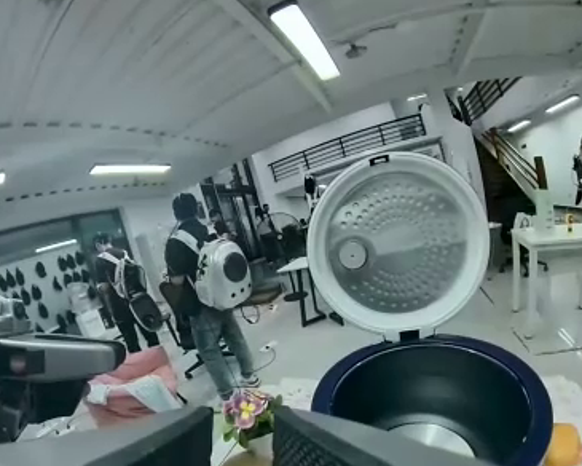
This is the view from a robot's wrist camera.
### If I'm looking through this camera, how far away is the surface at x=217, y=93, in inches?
Close to 102.9 inches.

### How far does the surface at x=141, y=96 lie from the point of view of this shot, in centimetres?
It's 209.7 centimetres away.

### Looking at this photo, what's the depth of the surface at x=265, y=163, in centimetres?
Roughly 468.8 centimetres from the viewpoint.

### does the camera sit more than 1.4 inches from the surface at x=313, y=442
yes

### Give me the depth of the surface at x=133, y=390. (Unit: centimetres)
Maybe 96.4 centimetres.

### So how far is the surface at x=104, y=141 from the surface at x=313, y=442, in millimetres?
3515 millimetres

